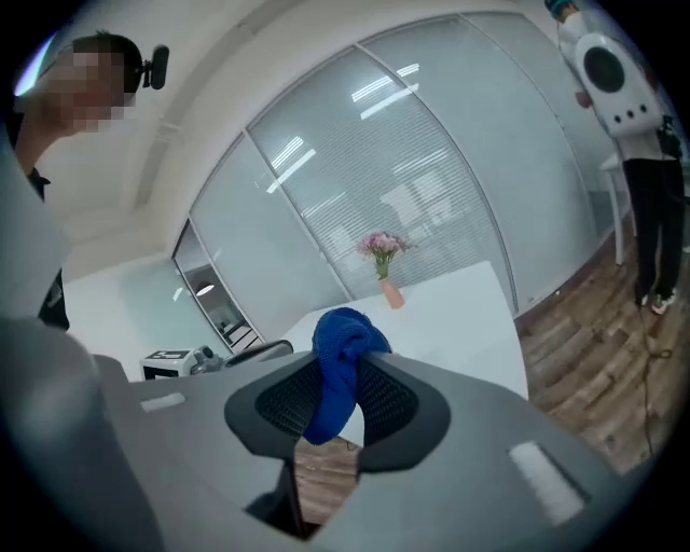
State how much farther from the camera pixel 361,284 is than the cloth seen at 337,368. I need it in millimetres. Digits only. 1008
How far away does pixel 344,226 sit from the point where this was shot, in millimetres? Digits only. 1024
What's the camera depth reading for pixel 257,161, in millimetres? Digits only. 1042
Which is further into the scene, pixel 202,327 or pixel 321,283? pixel 202,327
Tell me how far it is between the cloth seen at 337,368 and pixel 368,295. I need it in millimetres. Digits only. 1041
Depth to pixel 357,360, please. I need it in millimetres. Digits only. 98
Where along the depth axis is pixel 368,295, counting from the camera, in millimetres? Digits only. 1116
